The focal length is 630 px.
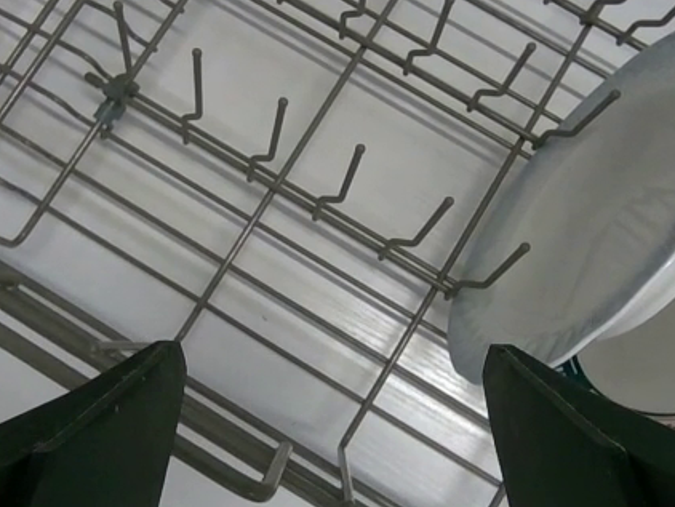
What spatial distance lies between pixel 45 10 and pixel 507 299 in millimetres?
321

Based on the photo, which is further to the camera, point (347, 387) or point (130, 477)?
point (347, 387)

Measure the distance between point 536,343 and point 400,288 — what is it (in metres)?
0.142

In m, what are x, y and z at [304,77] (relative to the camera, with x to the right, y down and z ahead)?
(-0.020, -0.110, 0.396)

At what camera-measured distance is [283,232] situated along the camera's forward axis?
0.380m

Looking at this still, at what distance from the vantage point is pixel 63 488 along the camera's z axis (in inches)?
3.38

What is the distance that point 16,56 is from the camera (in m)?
0.383

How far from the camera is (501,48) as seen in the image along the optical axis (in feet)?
1.317

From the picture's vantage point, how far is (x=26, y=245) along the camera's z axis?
38.4 centimetres

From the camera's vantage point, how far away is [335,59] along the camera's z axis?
0.398 metres

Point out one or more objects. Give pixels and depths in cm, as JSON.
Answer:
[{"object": "white plate", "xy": [616, 197], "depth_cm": 25.7}]

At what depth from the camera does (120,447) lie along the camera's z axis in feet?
0.353

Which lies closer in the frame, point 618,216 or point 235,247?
point 618,216

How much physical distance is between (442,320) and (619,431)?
285 mm

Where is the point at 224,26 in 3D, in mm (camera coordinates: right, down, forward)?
(-71, -143, 400)

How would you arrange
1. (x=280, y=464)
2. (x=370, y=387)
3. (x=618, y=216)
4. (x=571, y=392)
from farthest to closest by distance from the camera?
(x=370, y=387), (x=618, y=216), (x=280, y=464), (x=571, y=392)

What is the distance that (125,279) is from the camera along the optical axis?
380 mm

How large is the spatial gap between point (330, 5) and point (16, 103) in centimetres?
20.4
